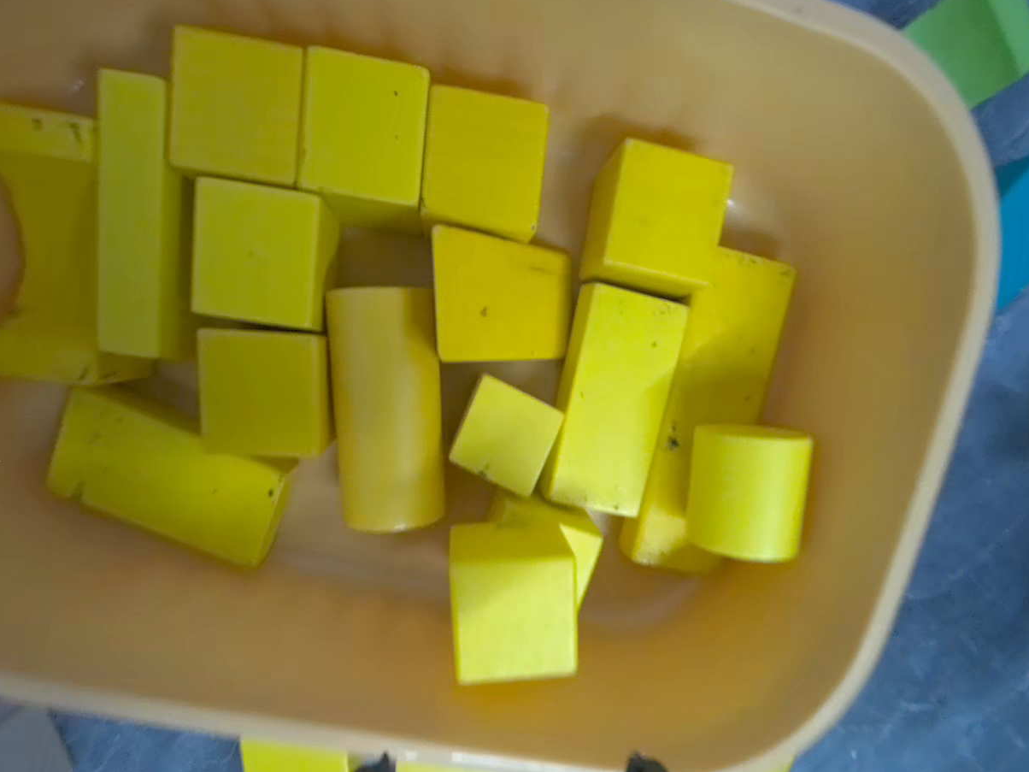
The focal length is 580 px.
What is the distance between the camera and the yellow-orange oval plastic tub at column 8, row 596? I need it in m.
Somewhere near 0.137 meters.
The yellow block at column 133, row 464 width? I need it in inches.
Looks like 1.3 inches.
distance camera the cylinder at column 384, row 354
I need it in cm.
14.9 centimeters or so.
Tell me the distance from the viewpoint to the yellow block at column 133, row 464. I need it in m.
Approximately 0.161 meters.
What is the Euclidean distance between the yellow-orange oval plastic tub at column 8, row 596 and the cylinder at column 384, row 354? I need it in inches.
They're about 4.1 inches apart.
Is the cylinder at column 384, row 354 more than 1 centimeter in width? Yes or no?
yes
